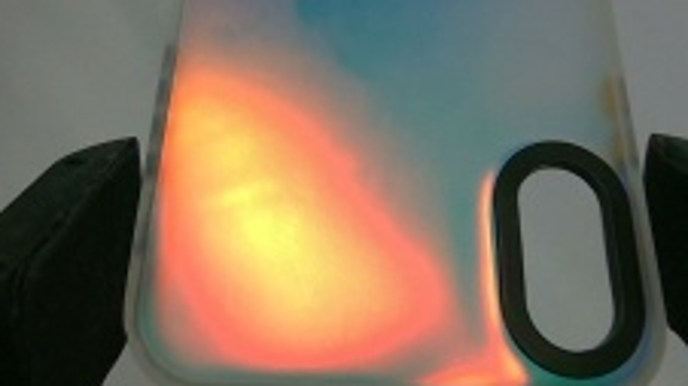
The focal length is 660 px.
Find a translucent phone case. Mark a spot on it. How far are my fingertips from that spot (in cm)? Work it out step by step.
Where the fingertips would meet: at (385, 170), depth ≈ 11.2 cm
Translucent phone case: at (394, 77), depth ≈ 8.6 cm
Ahead = object depth - fingertip depth = 8.6 - 11.2 = -2.6 cm
Right of the fingertips ≈ -0.1 cm
Down from the fingertips ≈ -1.4 cm
Total distance = sqrt(ahead^2 + right^2 + down^2) = sqrt((-2.6)^2 + (-0.1)^2 + (-1.4)^2) = 3.0 cm
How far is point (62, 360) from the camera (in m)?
0.07
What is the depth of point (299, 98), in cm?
8.5
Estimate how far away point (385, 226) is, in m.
0.08
